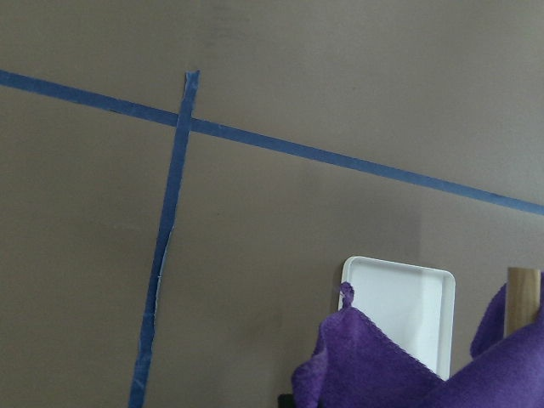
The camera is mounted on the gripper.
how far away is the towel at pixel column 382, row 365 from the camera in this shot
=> 208 millimeters.
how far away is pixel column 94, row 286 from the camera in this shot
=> 258 millimeters.
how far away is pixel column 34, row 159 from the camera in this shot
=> 253 millimeters.
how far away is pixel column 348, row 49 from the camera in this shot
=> 342 millimeters.
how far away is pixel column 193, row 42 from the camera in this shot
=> 296 millimeters.
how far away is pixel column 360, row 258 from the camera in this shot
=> 323 millimeters.
